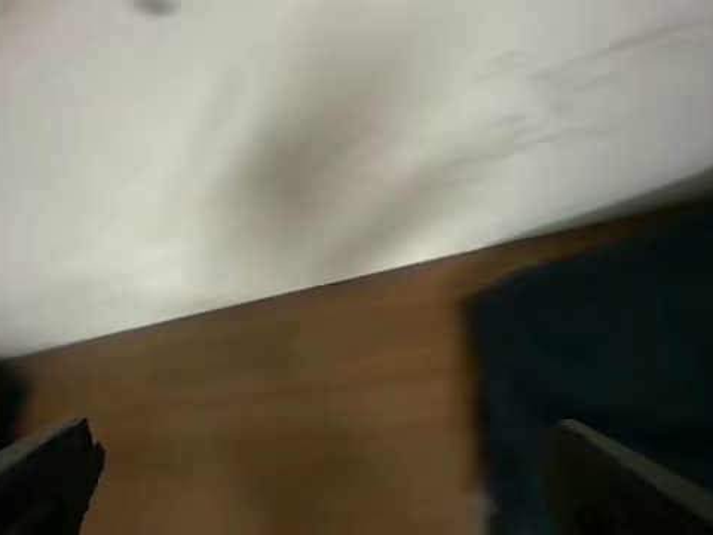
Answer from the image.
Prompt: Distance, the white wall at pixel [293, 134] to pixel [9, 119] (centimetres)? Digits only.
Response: 18.0

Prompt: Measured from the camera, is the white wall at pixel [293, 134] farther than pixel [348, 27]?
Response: yes

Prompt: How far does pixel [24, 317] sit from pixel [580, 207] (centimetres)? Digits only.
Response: 67.6

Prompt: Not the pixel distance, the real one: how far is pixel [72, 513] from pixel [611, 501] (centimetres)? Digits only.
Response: 9.2

